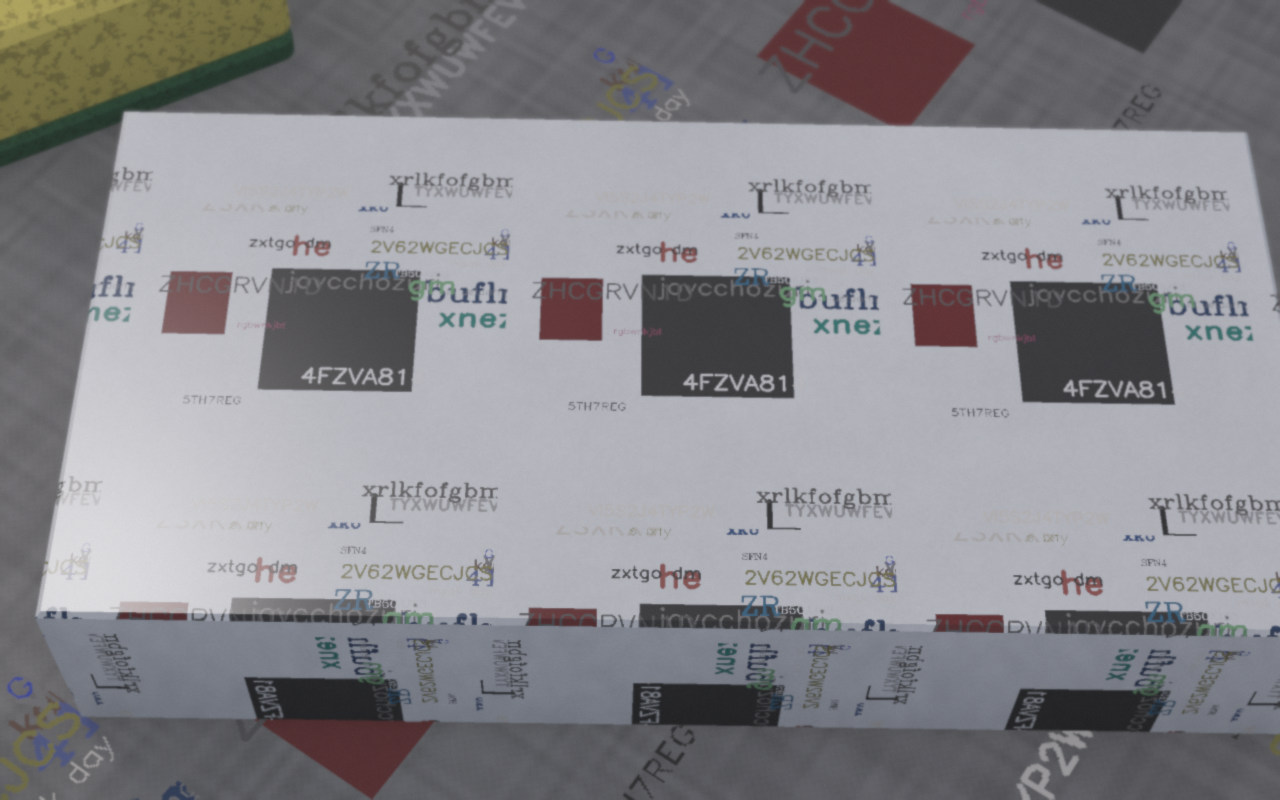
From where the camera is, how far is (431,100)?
1.325ft

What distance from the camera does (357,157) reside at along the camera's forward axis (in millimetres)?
351

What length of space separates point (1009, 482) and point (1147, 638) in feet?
0.100

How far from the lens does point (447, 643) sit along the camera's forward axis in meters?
0.312

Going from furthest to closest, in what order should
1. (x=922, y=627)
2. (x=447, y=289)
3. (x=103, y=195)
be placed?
(x=103, y=195), (x=447, y=289), (x=922, y=627)

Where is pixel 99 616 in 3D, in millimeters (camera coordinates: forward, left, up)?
(306, 77, -31)

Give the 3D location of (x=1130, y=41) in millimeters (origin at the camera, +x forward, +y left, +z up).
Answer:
(416, -95, 69)

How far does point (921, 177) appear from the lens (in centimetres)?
35.2

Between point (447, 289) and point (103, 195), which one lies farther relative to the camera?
point (103, 195)

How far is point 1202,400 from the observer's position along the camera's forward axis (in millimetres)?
329

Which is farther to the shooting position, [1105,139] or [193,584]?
[1105,139]

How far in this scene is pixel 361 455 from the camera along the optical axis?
12.63 inches

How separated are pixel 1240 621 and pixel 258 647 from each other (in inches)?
5.58

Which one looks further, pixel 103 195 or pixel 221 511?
pixel 103 195

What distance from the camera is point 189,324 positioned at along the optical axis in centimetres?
33.3

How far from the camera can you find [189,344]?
331 millimetres

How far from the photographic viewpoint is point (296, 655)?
316mm

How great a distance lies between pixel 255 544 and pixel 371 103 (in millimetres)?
119

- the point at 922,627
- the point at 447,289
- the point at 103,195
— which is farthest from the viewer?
the point at 103,195

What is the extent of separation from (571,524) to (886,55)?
0.461ft

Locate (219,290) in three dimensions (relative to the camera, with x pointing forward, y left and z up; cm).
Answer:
(33.7, 6.6, 1.7)

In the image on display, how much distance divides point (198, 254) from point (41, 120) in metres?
0.067

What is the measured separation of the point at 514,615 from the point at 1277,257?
16.5 centimetres
